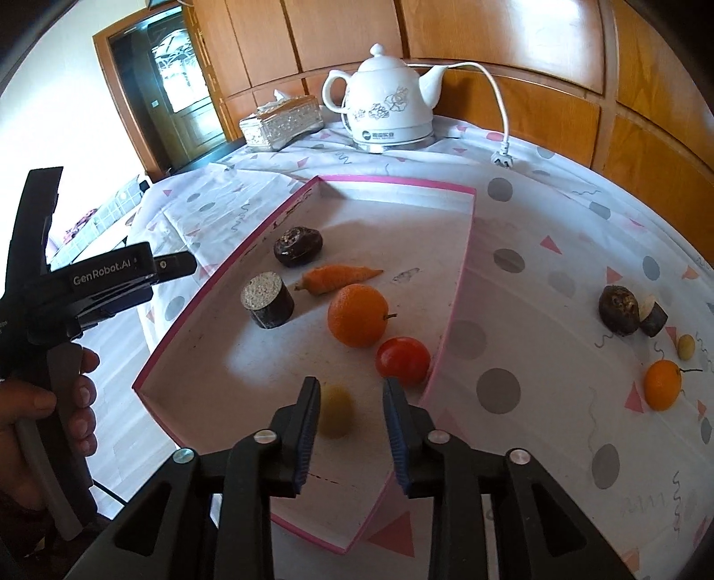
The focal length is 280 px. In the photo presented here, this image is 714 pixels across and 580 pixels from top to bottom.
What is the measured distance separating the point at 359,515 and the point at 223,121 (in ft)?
9.320

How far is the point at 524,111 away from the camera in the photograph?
28.5cm

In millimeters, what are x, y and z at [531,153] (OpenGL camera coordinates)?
(283, 248, -310)

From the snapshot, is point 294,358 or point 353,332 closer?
point 353,332

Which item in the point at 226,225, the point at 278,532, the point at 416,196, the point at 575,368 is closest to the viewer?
the point at 278,532

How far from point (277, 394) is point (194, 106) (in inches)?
168.69

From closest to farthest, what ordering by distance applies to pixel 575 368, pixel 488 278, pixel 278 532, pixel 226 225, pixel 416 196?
1. pixel 278 532
2. pixel 575 368
3. pixel 488 278
4. pixel 416 196
5. pixel 226 225

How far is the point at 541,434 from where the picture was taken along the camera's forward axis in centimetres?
12.1

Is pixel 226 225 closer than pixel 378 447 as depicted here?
No

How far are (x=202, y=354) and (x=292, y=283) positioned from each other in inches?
3.76

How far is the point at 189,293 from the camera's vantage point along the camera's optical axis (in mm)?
249

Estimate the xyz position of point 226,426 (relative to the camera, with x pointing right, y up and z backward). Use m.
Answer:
(-0.081, -0.076, -0.155)

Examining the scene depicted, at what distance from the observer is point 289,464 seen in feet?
0.223

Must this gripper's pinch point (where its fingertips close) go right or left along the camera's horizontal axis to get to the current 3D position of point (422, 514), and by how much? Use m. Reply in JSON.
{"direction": "right", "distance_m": 0.036}

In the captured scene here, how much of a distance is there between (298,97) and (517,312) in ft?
2.110

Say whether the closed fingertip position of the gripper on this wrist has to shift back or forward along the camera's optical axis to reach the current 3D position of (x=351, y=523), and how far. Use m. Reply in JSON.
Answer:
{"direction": "back", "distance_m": 0.019}

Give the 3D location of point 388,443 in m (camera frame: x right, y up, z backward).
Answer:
(0.020, -0.072, -0.135)

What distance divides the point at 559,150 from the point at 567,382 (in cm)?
38.5

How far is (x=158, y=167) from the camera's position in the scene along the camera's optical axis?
5.660 feet

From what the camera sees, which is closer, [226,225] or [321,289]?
[321,289]

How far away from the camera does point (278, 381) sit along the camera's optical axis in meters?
0.171

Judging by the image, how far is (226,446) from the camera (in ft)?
0.480

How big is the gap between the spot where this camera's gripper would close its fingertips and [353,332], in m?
0.037

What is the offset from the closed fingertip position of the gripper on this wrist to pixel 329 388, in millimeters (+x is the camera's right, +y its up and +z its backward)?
(-14, -10, -30)

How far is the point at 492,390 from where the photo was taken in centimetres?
14.5

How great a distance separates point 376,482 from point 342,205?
26.7 centimetres

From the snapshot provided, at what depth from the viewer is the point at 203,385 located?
0.177 meters
